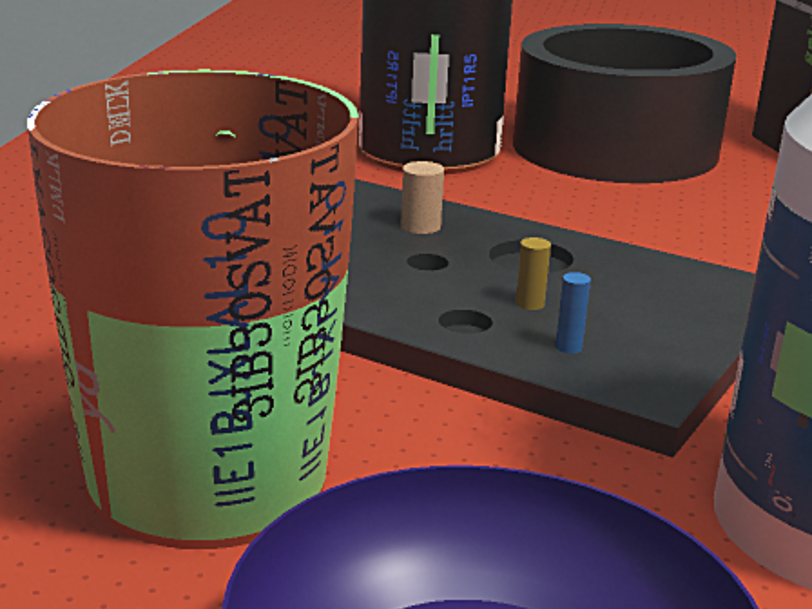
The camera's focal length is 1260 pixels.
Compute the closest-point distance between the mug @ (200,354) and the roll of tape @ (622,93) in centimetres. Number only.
23
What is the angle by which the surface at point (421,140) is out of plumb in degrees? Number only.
0
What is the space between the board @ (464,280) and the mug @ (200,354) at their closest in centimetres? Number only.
4
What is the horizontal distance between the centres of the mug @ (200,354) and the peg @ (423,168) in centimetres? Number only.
18
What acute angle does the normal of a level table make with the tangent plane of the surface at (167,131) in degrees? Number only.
2
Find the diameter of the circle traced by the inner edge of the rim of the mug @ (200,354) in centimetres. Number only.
7
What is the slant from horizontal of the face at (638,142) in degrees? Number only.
90
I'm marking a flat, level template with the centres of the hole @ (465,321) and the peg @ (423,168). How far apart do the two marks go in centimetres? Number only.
8
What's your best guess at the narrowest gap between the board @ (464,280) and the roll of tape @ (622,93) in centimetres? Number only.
8
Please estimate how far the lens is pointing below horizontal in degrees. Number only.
25
